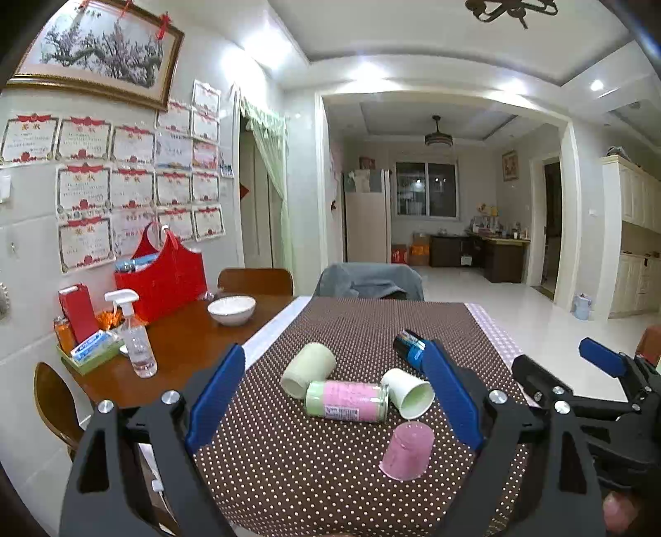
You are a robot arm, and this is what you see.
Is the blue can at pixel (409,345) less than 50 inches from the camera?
Yes

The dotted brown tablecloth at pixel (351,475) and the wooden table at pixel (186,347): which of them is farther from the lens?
The wooden table

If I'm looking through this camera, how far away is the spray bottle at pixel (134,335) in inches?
18 inches

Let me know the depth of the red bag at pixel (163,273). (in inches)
33 inches

